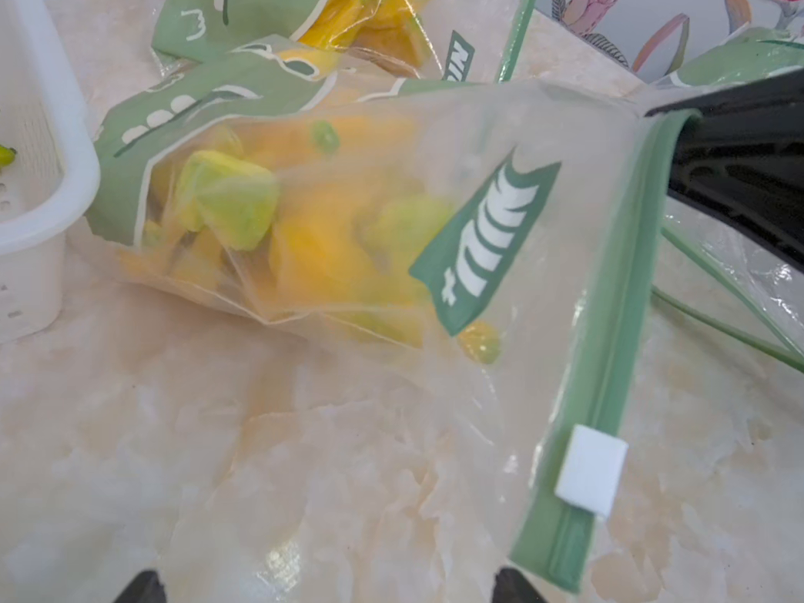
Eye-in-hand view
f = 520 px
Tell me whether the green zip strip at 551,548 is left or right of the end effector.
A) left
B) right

B

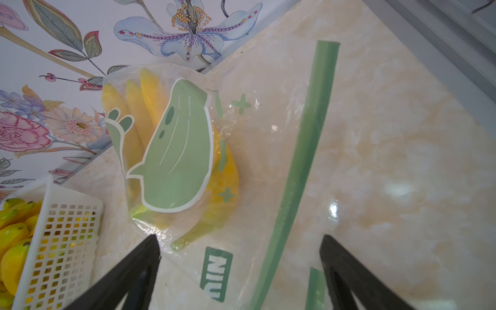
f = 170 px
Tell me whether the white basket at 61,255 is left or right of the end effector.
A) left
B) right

A

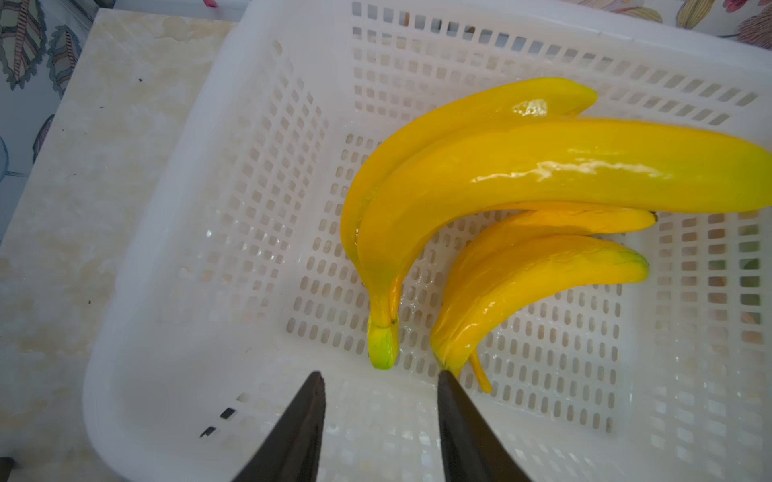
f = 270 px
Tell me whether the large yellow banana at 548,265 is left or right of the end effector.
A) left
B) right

B

